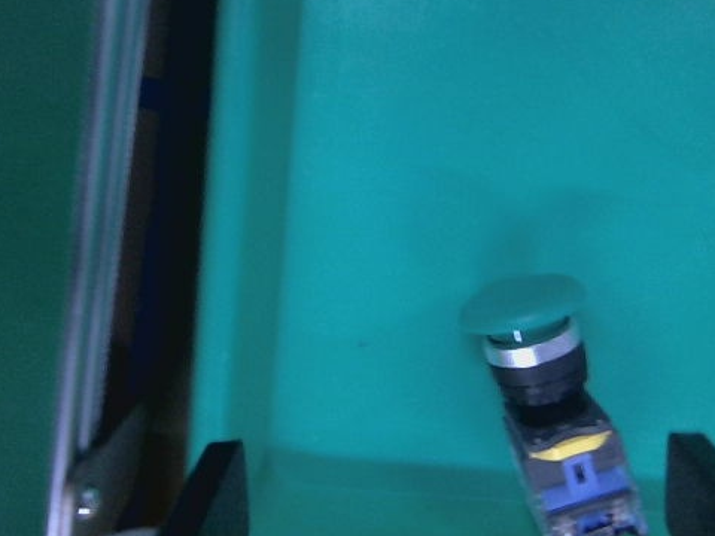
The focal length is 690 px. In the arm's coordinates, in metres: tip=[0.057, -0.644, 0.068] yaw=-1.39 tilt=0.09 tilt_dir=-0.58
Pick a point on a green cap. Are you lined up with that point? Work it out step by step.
Green cap: at (525, 304)
Going straight down, the gripper lands at: (425, 375)
Gap right in the picture: about 0.027 m
Gap up in the picture: about 0.028 m
Picture right, in the arm's axes = (cos(yaw), sin(yaw)) = (cos(-1.39), sin(-1.39)) = (0.180, -0.984)
Picture up, in the arm's axes = (-sin(yaw), cos(yaw)) = (0.984, 0.180)
Move = gap right * picture right + gap up * picture up = 0.027 * (0.180, -0.984) + 0.028 * (0.984, 0.180) = (0.032, -0.022) m
Goal = tip + move = (0.057, -0.644) + (0.032, -0.022) = (0.089, -0.666) m
Distance to move = sqrt(0.032^2 + (-0.022)^2) = 0.039 m
Lined up (within 0.02 m)? 0.039 >= 0.02, so no
